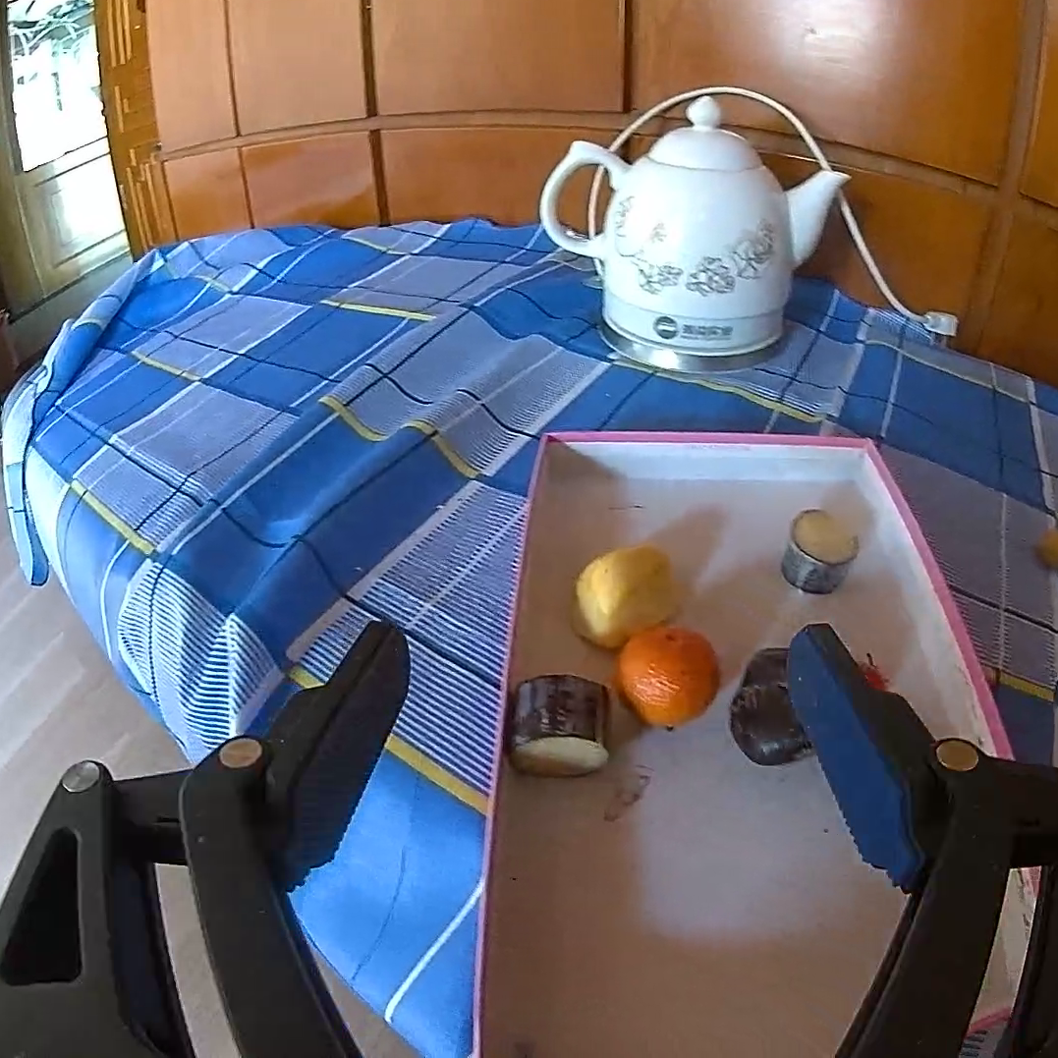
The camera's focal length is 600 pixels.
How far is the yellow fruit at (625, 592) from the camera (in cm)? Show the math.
True size ~ 4.5 cm
Opposite edges: (580, 616), (672, 569)
Size in the image = sqrt((672 - 580)**2 + (616 - 569)**2) = 103 px
Distance = focal length * true size / size in the image = 600 * 4.5 / 103 = 26.2 cm
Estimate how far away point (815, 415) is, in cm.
38.9
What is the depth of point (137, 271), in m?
0.585
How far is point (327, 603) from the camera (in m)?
0.263
